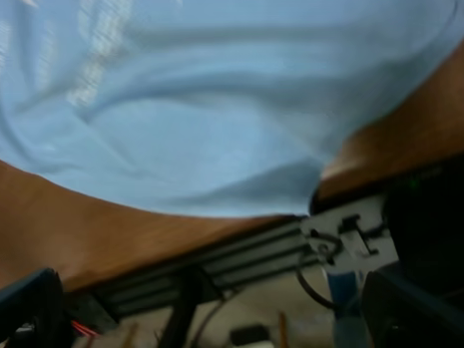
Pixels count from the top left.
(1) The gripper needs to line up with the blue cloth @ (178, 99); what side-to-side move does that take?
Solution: That's 3.4 cm to the left.
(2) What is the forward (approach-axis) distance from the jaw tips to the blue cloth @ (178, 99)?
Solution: I'd say 23.6 cm.
